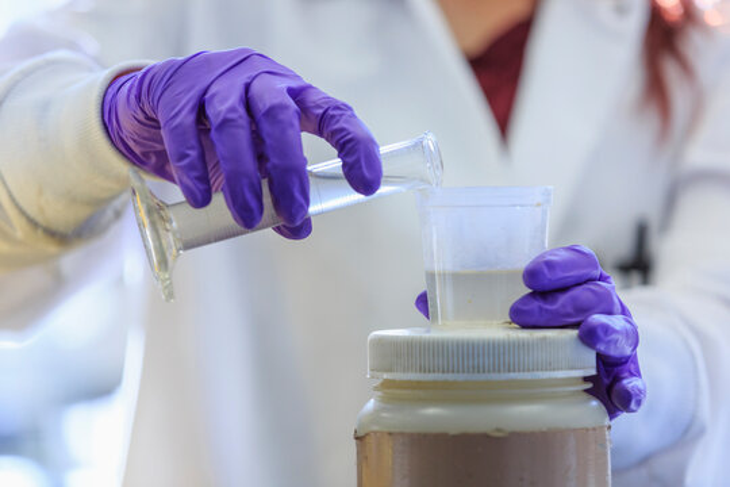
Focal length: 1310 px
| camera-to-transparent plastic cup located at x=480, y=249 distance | 72.1 cm |
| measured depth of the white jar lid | 64.6 cm |
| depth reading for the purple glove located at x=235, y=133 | 71.6 cm |
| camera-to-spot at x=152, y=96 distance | 79.1 cm |
